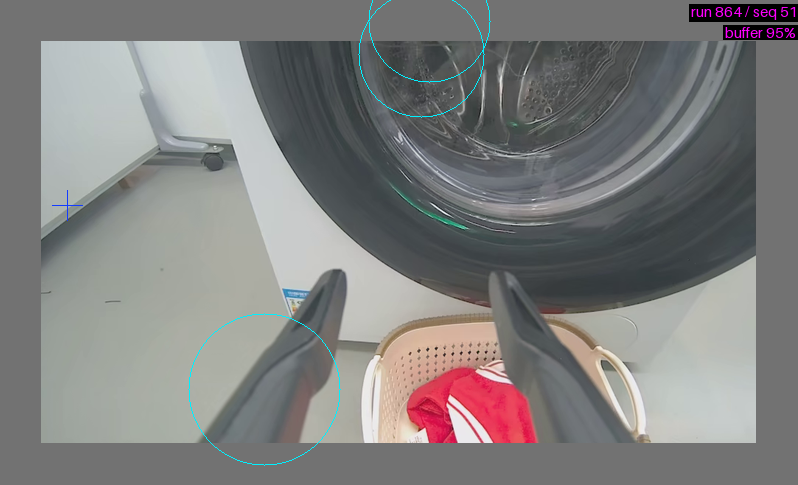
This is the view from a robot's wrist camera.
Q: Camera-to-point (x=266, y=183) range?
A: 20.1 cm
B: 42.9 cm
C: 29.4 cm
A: B
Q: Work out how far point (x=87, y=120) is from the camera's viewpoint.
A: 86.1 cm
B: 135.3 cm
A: A
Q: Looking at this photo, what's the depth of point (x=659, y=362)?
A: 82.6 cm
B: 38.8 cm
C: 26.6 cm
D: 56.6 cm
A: D
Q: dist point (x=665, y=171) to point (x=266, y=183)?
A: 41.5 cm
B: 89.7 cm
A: A
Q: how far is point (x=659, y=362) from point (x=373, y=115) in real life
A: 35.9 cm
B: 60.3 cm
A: B
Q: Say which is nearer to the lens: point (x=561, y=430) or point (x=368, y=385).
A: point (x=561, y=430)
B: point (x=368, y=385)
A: A
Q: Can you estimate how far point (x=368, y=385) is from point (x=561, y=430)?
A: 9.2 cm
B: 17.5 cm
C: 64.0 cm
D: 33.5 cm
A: D
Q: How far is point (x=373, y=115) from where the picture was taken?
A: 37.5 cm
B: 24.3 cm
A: A
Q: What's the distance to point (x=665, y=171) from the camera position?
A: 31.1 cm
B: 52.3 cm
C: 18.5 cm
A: A
